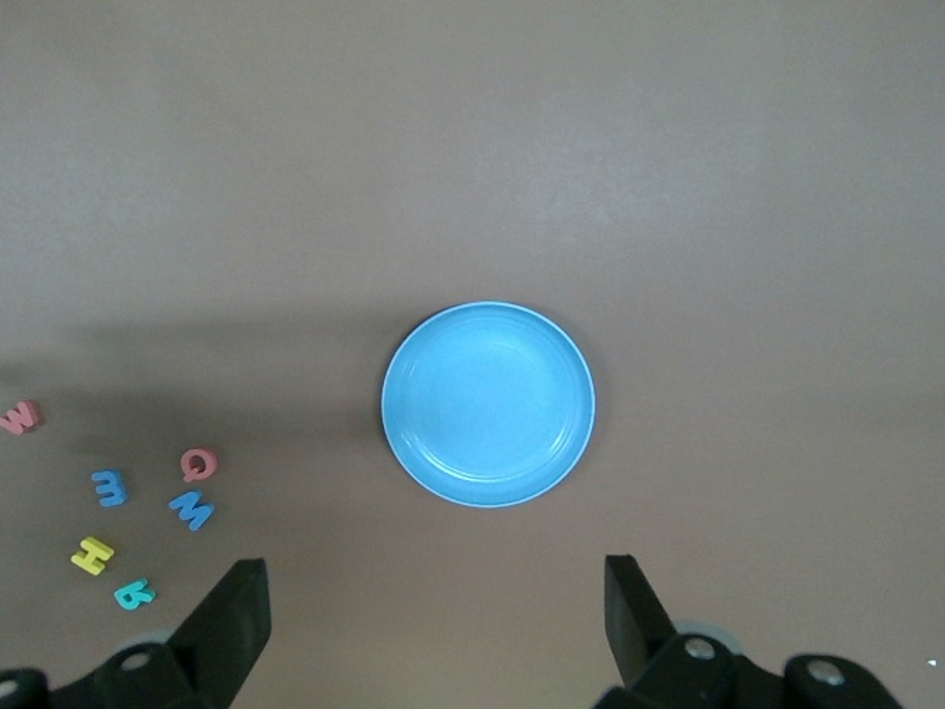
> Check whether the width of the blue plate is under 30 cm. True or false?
True.
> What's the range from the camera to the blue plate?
About 54.9 cm.
